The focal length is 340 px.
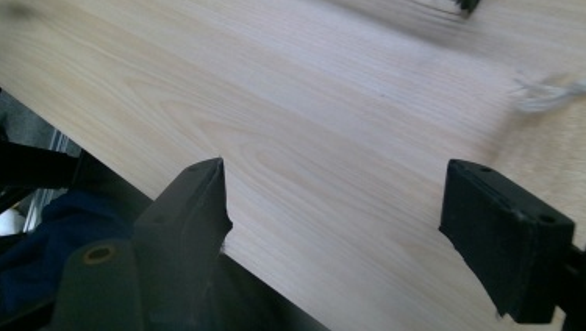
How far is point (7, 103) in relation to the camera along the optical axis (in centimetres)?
132.9

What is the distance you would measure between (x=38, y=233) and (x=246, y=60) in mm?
330

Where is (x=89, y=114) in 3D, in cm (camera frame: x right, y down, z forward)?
(-17.6, -4.4, 29.7)

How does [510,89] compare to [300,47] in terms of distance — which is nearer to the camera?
[510,89]

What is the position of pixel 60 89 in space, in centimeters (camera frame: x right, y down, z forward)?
(-21.2, -6.9, 31.4)

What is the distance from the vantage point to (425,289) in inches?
7.31

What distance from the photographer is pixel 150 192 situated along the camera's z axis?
0.878ft

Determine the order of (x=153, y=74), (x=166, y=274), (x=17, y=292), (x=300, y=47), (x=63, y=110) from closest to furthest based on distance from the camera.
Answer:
1. (x=166, y=274)
2. (x=300, y=47)
3. (x=153, y=74)
4. (x=63, y=110)
5. (x=17, y=292)

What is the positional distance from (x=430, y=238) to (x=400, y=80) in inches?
3.53

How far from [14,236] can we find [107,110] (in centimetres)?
142.9

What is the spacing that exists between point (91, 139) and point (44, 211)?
20.2 cm

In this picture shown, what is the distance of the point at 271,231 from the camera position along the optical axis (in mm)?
225

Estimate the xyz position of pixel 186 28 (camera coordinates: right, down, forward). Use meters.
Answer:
(-0.079, -0.102, 0.253)

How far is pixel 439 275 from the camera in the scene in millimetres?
183

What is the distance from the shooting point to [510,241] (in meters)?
0.070

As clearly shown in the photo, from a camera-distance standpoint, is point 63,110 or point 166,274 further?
point 63,110

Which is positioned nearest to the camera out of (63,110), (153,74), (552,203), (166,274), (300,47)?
(166,274)

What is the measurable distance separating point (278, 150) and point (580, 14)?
17.3 cm

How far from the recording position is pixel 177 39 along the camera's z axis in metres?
0.257

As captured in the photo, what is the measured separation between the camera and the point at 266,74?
0.225 meters

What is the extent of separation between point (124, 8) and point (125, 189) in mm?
179

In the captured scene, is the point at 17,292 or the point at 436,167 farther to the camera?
the point at 17,292

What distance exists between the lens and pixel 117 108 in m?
0.283
